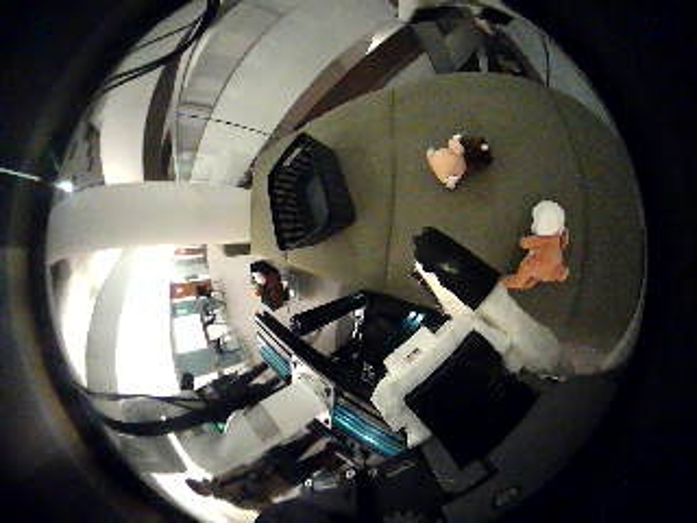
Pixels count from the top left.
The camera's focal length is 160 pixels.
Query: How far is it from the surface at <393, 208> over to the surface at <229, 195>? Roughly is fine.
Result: 141 cm
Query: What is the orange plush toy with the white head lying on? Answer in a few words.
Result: The greenish-grey surface
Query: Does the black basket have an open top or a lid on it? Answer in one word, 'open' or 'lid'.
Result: Open
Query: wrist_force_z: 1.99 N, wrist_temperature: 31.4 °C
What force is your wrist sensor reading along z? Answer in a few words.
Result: 1.99 N
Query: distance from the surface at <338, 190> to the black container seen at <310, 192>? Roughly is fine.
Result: 24 cm
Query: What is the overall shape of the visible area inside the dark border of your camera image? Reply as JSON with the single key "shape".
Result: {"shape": "circle"}
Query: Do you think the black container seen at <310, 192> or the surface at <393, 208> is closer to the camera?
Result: The surface at <393, 208>
